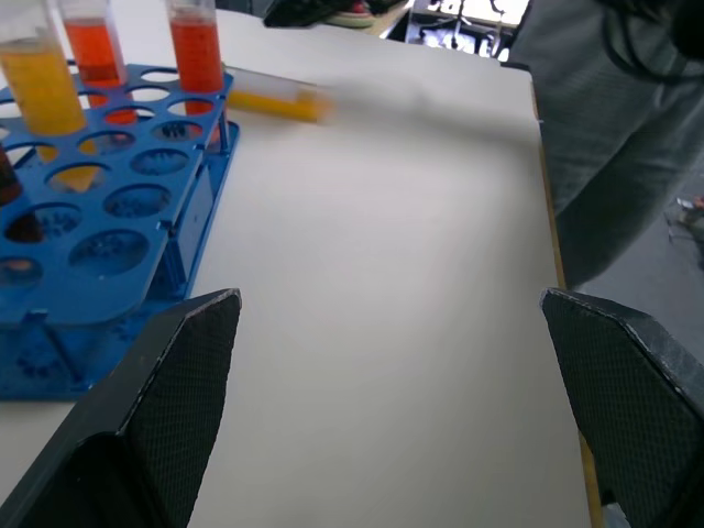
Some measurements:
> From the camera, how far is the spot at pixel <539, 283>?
Roughly 24.4 centimeters from the viewpoint.
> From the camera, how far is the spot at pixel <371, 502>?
Roughly 15.1 centimeters from the viewpoint.
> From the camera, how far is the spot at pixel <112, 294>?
Roughly 15.8 centimeters from the viewpoint.
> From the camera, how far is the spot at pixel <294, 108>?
Roughly 36.9 centimeters from the viewpoint.
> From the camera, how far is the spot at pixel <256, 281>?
Roughly 22.7 centimeters from the viewpoint.
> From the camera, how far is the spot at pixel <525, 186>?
Roughly 32.3 centimeters from the viewpoint.
